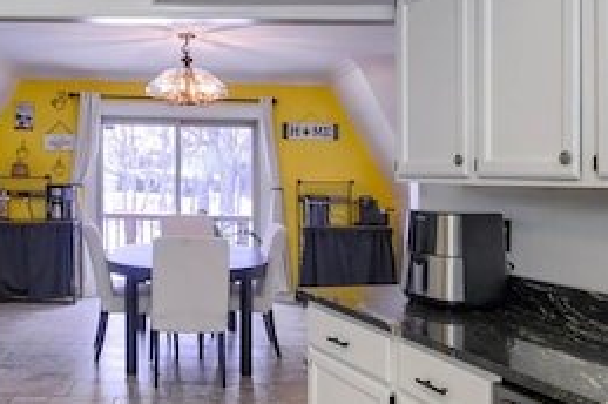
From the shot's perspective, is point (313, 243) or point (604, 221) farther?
point (313, 243)

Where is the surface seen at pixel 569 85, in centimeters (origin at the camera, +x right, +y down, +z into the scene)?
(66, -29, 208)

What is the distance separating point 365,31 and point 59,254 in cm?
396

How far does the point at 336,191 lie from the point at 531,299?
248 inches

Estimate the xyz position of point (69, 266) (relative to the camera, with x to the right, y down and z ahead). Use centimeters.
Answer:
(-243, 67, 797)

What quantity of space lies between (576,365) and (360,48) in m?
5.09

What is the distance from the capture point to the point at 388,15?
3246 mm

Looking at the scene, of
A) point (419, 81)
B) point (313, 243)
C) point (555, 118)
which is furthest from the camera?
point (313, 243)

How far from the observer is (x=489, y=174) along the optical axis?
7.88ft

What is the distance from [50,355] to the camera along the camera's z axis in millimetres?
5513

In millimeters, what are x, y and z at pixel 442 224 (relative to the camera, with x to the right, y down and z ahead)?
(431, 76, 2536)

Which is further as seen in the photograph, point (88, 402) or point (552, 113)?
point (88, 402)

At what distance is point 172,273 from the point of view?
4.77m

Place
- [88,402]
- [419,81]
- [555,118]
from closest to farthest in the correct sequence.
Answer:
[555,118] → [419,81] → [88,402]

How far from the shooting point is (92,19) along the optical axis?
332cm

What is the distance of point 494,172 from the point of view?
238 centimetres

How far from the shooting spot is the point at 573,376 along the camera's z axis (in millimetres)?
1688

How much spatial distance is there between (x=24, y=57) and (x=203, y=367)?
363 centimetres

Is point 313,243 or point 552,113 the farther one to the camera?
point 313,243

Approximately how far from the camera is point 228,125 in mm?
8823

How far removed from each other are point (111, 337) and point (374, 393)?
171 inches

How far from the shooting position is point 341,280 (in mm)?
8245

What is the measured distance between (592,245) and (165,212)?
22.1 feet
